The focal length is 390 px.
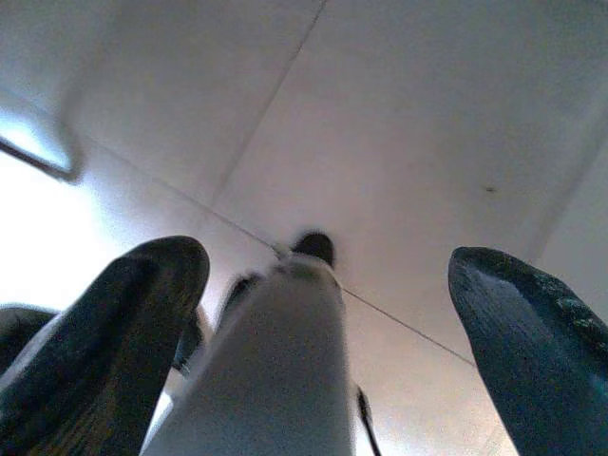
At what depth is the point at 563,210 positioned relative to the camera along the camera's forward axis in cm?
58.0

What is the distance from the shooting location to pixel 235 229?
619 millimetres

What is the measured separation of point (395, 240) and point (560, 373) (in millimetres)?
550

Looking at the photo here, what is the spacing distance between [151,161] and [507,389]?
2.100ft

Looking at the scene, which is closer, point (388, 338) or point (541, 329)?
point (541, 329)

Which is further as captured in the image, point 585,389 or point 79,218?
point 79,218

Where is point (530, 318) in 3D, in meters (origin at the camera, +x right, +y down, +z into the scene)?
(0.040, 0.017, 0.069)

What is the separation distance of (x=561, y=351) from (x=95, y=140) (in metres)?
0.712

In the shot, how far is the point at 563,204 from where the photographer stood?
0.581 meters

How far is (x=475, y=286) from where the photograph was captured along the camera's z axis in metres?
0.084

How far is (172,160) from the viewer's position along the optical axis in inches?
24.68

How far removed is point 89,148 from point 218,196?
231 mm

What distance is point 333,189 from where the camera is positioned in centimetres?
60.8

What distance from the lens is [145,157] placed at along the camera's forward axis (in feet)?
2.067

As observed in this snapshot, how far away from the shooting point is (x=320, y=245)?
59.7cm

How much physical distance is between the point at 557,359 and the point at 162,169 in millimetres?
637

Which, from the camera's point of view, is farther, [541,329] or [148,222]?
[148,222]

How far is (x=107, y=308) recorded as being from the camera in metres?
0.063

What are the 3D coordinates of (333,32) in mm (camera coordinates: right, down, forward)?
(46, -304, 608)

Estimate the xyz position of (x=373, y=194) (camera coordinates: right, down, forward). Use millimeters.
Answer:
(108, -49, 605)

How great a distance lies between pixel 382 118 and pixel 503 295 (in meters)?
0.564
